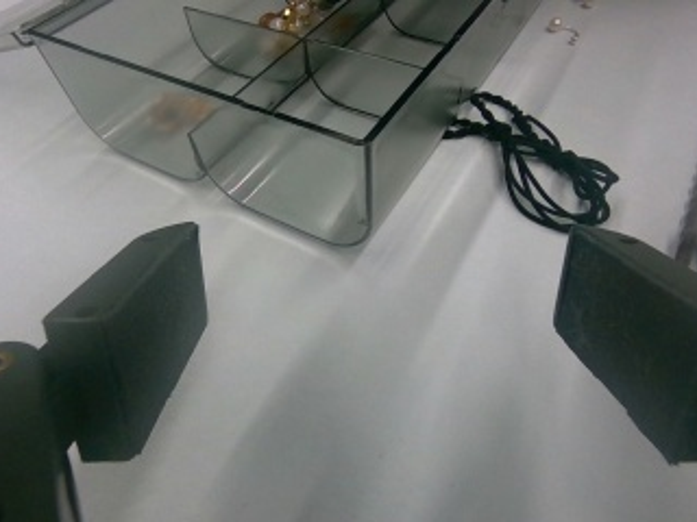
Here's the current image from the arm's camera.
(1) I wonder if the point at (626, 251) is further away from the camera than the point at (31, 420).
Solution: Yes.
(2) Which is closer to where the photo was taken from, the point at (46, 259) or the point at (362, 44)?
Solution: point at (46, 259)
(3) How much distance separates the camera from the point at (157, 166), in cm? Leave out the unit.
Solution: 16.8
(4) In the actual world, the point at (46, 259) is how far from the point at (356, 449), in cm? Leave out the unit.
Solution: 11.3
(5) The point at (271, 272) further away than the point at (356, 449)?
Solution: Yes.
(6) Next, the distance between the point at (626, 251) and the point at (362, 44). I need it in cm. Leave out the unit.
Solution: 16.4
